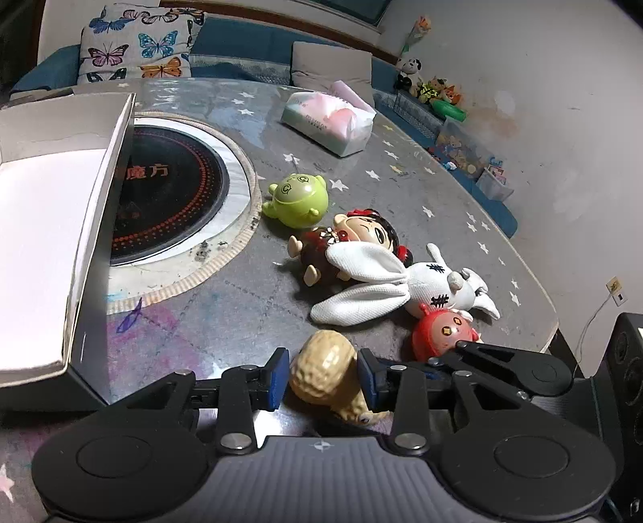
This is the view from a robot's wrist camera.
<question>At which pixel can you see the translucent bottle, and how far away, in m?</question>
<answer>I can't spot any translucent bottle.</answer>
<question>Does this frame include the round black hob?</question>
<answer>Yes</answer>
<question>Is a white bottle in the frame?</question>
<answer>No</answer>
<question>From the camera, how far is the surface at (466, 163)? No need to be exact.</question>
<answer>The camera is 1.68 meters from the surface at (466, 163).</answer>
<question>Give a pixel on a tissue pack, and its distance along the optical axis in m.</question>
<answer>(328, 120), 0.38 meters</answer>
